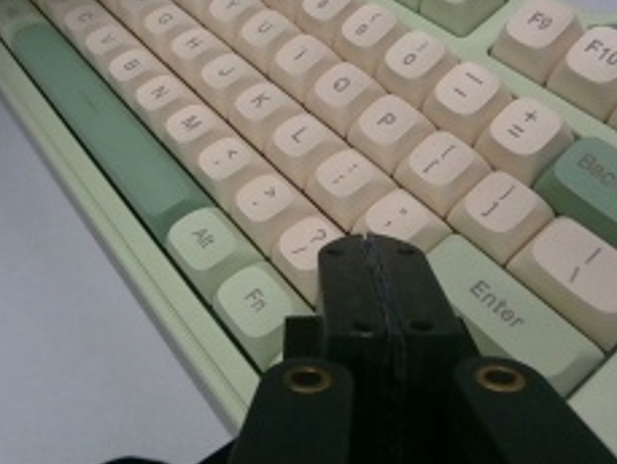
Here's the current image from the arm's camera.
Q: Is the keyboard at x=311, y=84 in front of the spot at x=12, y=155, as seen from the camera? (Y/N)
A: Y
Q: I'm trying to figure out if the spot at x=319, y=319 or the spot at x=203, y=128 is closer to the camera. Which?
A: the spot at x=319, y=319
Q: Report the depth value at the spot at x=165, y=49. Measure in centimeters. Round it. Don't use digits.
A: nineteen centimetres
